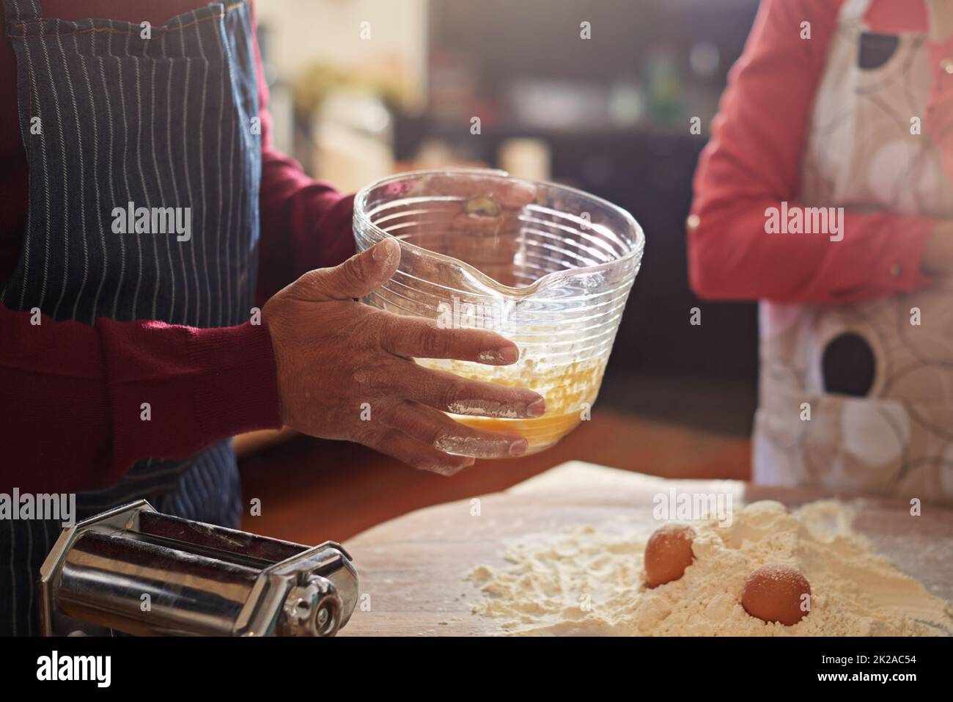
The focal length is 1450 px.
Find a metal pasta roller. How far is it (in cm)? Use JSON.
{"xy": [189, 580], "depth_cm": 82.1}
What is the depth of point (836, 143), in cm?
148.7
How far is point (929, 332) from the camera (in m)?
1.447
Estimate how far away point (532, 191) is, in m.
1.173
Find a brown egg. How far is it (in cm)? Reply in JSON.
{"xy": [775, 594], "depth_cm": 107.8}
